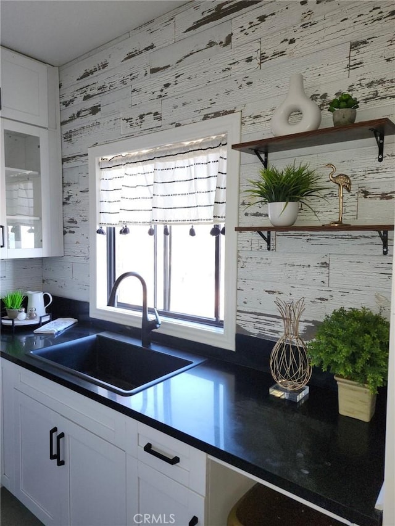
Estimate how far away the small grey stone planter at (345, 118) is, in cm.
127.8
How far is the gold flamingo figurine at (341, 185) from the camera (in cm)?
132.1
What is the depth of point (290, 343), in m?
1.513
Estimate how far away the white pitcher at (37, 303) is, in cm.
248.0
